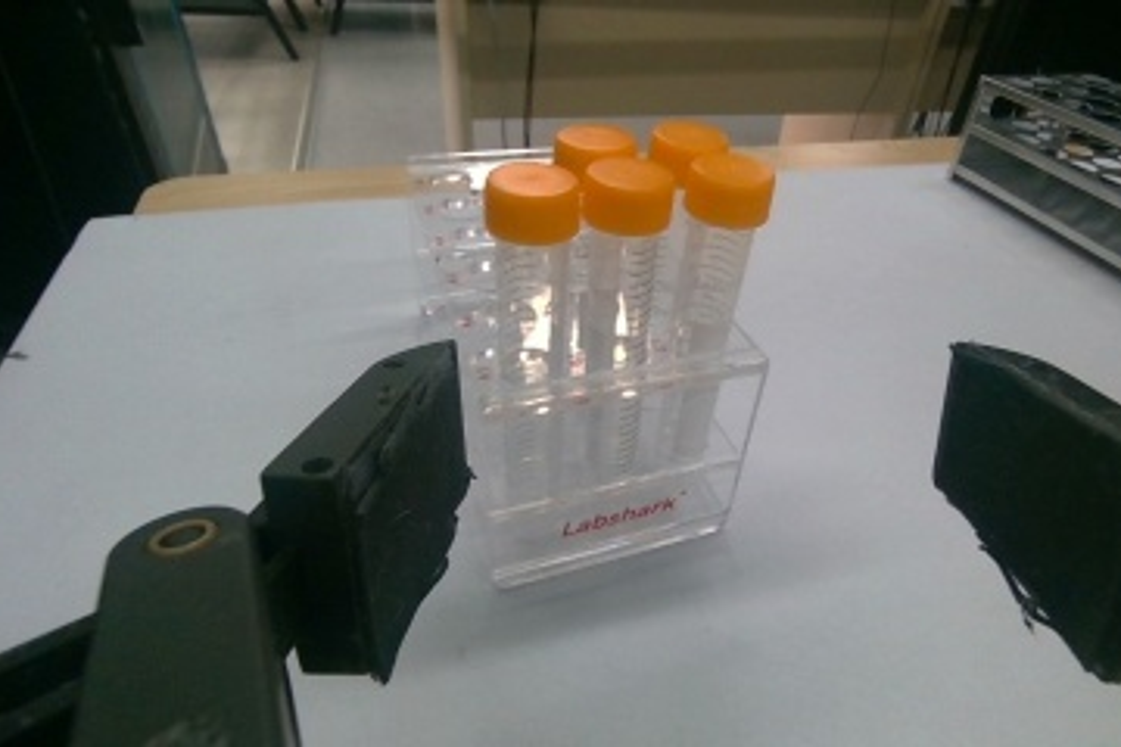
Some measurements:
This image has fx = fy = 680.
(1) Width across the orange cap at column 534, row 213, please. (in cm) No need to be exact. Reply in plain English.
Solution: The orange cap at column 534, row 213: about 2 cm.
(2) Is the orange-capped tube at column 590, row 144 nearer the camera than the orange cap at column 534, row 213, or is it the reverse? Reply in plain English.
Solution: Looks like the orange cap.
